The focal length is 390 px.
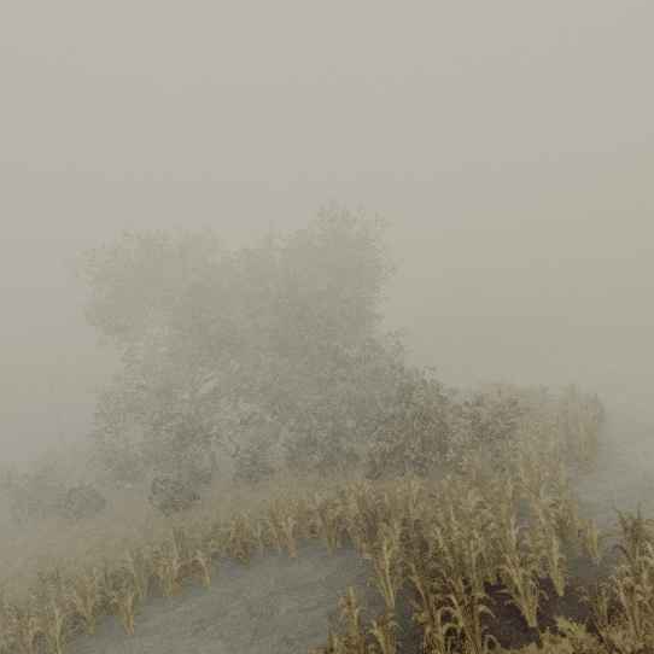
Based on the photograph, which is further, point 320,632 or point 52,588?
point 52,588

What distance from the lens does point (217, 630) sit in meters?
10.5

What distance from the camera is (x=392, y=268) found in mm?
27262

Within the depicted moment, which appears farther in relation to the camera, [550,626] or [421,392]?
[421,392]

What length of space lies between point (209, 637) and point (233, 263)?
21.2m

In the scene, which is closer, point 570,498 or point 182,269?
point 570,498

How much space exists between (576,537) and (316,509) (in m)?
7.92

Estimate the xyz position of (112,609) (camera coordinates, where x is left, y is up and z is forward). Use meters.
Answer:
(7.02, -9.29, 12.21)

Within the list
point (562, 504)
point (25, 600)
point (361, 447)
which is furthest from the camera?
point (361, 447)

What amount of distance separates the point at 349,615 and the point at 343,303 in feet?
57.3

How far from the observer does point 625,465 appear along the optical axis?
605 inches

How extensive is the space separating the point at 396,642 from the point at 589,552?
6.34 metres

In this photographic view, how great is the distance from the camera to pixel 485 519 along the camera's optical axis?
439 inches

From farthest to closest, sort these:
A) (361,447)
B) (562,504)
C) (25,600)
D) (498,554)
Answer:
(361,447) → (25,600) → (562,504) → (498,554)

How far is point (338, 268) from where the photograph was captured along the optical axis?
80.4 ft

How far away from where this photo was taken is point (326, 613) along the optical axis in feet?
33.5

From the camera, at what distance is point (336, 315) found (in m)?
23.1

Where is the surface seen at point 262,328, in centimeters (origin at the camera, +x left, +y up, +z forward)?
(370, -16, 2213)

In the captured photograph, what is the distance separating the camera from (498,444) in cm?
1732

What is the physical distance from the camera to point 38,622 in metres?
10.3

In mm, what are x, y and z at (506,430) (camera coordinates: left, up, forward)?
(-7868, -4565, 16749)
